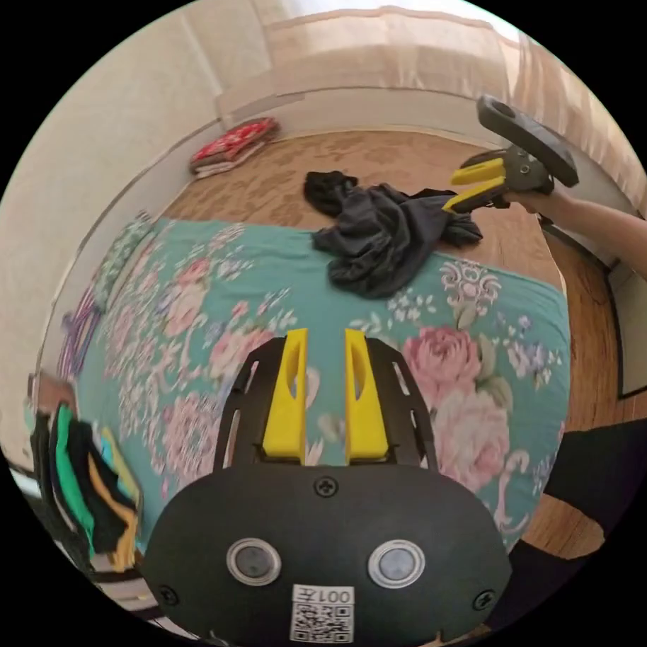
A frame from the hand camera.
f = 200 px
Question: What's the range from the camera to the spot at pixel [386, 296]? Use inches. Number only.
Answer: 10.8

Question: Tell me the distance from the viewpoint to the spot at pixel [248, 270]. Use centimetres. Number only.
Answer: 36.8

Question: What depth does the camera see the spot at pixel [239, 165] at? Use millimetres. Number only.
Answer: 815

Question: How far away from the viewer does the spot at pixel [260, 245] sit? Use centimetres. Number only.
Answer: 39.6

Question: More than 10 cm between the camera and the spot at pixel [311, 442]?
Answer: yes

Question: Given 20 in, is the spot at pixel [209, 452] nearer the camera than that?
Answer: yes

